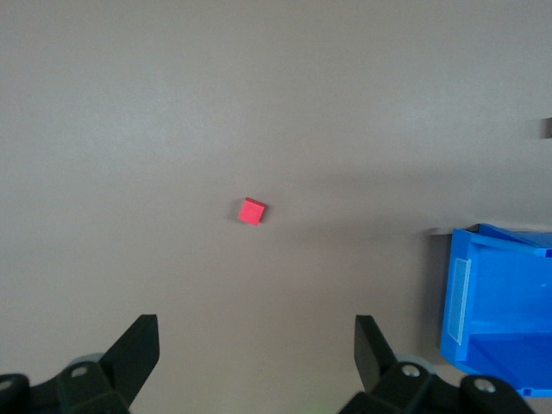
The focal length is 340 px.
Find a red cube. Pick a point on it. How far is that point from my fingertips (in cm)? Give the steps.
Where the fingertips would meet: at (257, 337), depth ~ 16.4 cm
Red cube: at (252, 209), depth ~ 57.5 cm
Forward = object depth - fingertip depth = 57.5 - 16.4 = 41.1 cm
Right of the fingertips ~ -3.5 cm
Down from the fingertips ~ -6.5 cm
Straight-line distance = sqrt(forward**2 + right**2 + down**2) = sqrt(41.1**2 + (-3.5)**2 + (-6.5)**2) = 41.8 cm
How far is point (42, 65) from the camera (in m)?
0.544
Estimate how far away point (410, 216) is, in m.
0.609
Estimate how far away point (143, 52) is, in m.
0.544
